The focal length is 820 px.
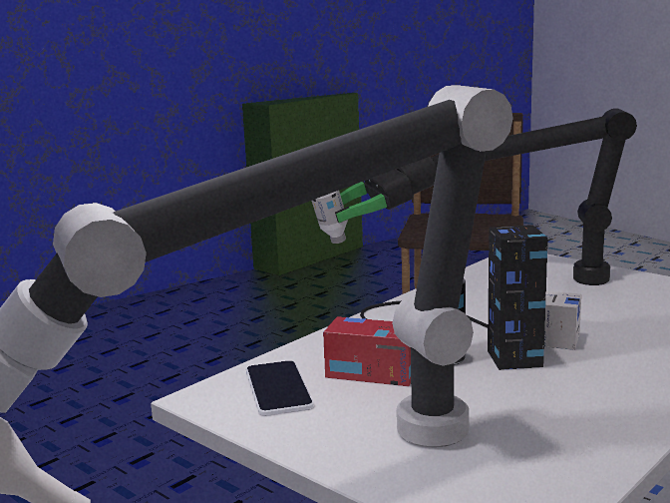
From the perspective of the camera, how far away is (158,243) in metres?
0.770

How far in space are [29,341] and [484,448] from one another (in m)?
0.559

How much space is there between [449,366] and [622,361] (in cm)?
37.4

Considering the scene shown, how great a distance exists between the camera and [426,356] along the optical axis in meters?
0.997

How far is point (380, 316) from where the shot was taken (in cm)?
147.4

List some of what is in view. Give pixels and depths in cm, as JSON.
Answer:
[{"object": "phone", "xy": [278, 388], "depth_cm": 119.0}, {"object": "box", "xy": [366, 352], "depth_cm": 120.3}, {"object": "bottle", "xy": [329, 216], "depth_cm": 159.4}]

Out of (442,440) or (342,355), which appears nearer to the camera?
(442,440)

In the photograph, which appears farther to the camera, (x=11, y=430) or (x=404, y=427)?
(x=404, y=427)

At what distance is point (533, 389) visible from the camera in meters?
1.171

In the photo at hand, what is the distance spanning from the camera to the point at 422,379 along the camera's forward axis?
1.025 metres

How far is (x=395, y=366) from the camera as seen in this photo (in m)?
1.195

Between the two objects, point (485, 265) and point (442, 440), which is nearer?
point (442, 440)

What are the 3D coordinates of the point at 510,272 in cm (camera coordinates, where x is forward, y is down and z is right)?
(119.6, 3.1, 25.6)

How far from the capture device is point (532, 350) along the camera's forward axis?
1232mm

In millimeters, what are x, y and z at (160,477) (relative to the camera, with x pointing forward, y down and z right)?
(2323, 634, -491)

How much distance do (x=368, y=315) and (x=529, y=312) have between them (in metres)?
0.352

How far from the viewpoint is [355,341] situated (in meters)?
1.204

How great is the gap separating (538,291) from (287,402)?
40.0 cm
